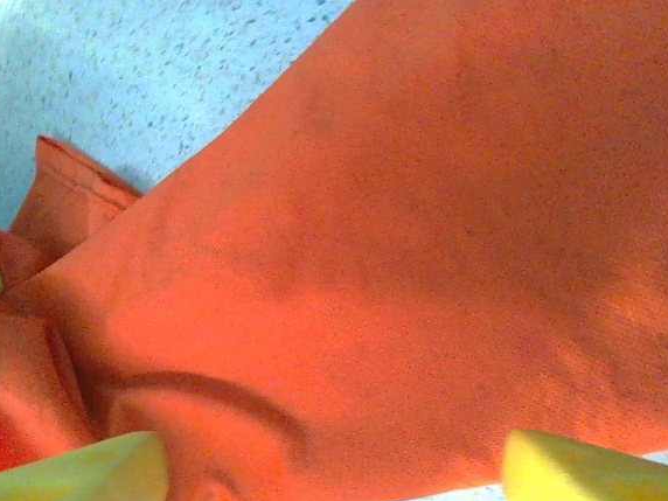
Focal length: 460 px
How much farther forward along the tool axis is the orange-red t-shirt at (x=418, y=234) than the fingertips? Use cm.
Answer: 10.0 cm
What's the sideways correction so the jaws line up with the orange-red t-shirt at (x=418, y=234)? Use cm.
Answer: Right by 3.4 cm
